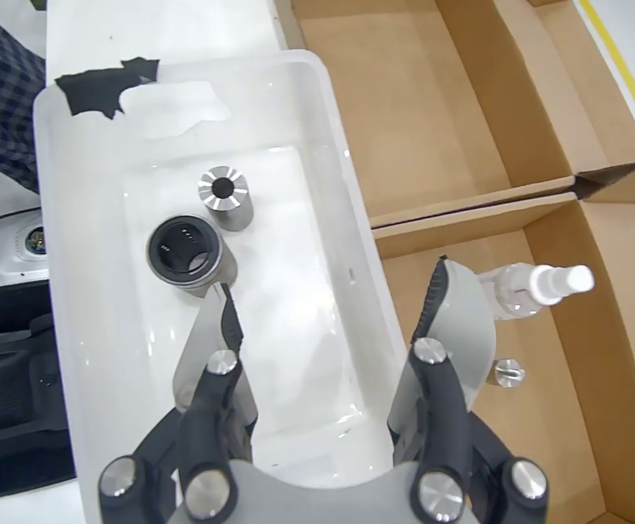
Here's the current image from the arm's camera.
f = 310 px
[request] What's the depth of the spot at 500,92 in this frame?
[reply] 31.9 centimeters.
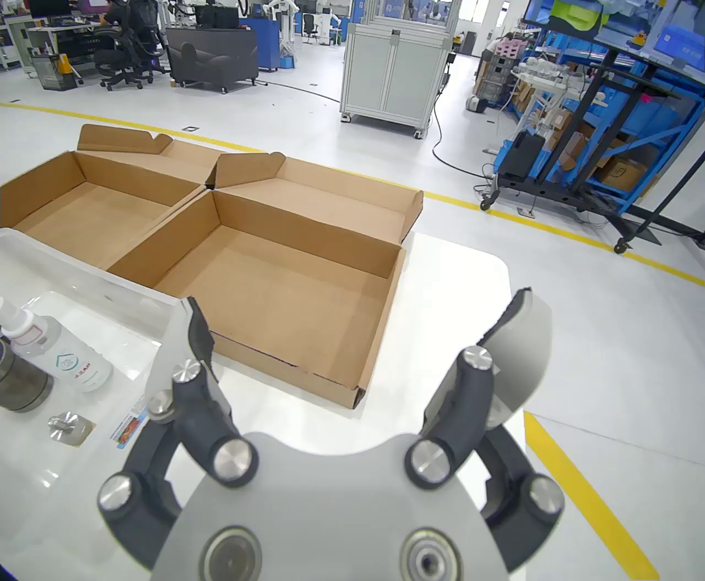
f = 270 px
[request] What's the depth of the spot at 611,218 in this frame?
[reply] 169.8 centimeters.
